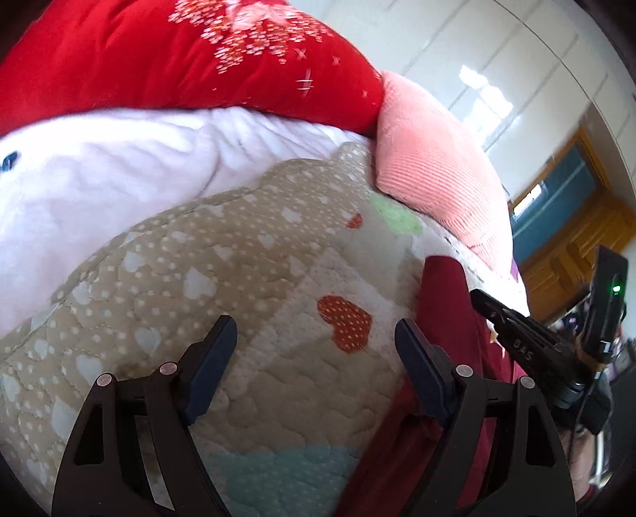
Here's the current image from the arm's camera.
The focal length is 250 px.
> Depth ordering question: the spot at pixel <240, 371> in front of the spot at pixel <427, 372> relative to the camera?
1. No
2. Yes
1.
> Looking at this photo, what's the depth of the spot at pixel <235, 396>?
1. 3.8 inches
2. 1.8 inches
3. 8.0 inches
1.
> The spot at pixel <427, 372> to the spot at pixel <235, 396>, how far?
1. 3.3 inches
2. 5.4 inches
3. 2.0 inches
1.
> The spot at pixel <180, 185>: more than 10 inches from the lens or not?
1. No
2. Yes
1.
